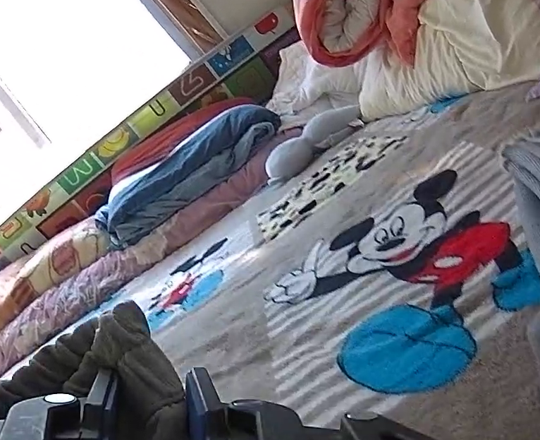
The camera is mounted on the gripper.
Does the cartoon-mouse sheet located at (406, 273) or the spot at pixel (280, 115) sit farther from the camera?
The spot at pixel (280, 115).
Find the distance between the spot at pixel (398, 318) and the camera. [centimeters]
Around 36.5 centimeters.
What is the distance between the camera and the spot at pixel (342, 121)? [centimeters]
Around 113.6 centimeters.
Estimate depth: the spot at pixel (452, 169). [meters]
Around 0.541 meters.
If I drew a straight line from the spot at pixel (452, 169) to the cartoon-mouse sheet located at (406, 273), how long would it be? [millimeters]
Around 179 millimeters.
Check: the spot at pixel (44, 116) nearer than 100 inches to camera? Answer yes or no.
Yes.
